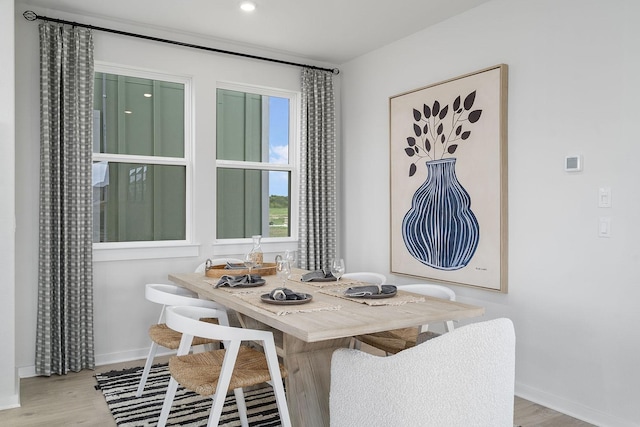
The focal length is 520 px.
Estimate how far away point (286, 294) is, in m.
2.46
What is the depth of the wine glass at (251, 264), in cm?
330.4
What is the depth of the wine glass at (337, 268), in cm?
298.8
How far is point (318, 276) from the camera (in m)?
3.15
